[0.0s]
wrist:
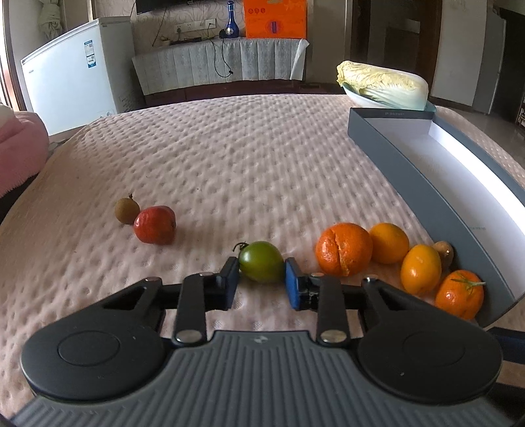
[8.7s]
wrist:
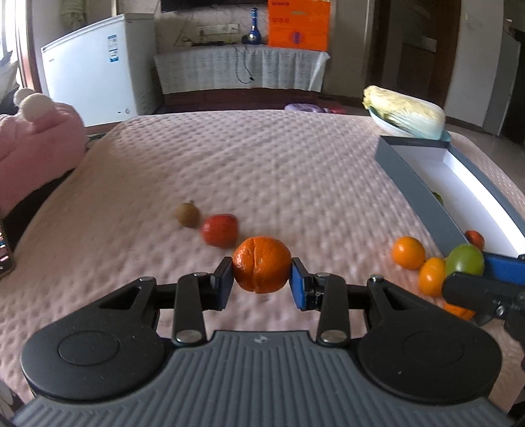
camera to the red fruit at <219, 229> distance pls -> 21.5 centimetres
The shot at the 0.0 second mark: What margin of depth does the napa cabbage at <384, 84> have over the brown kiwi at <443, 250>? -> 23.4 centimetres
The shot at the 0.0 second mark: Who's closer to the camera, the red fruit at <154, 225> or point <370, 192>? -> the red fruit at <154, 225>
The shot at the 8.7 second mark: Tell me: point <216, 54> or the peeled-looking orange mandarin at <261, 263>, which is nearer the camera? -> the peeled-looking orange mandarin at <261, 263>
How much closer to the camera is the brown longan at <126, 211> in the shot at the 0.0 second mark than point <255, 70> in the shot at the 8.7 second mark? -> 130.7 centimetres
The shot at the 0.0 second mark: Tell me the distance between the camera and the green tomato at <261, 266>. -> 14.5 centimetres
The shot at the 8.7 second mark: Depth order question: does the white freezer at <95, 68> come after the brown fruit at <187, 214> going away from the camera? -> yep
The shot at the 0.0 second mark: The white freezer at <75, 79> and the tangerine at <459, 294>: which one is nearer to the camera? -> the tangerine
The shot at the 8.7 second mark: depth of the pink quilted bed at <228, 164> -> 34.1 centimetres
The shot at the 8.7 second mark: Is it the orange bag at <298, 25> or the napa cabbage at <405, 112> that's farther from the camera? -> the orange bag
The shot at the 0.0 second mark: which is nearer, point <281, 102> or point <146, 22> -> point <281, 102>
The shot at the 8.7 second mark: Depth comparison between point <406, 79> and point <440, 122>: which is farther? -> point <406, 79>
